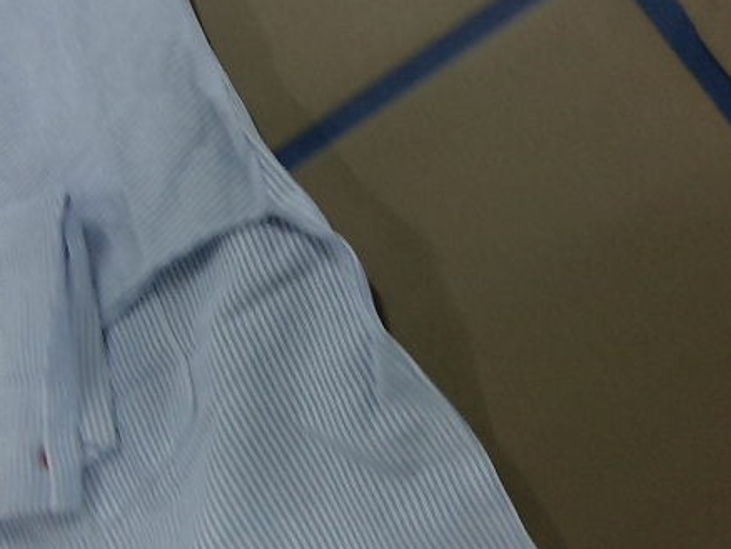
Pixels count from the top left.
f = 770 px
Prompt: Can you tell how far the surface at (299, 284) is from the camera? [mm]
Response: 263 mm.

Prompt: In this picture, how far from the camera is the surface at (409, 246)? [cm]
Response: 25.7 cm.

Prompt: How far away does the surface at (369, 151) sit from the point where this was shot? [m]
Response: 0.263 m.

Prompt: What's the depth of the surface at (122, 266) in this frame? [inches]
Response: 10.9 in.

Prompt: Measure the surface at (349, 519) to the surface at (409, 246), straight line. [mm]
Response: 91 mm.

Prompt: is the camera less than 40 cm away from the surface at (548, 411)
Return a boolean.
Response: True

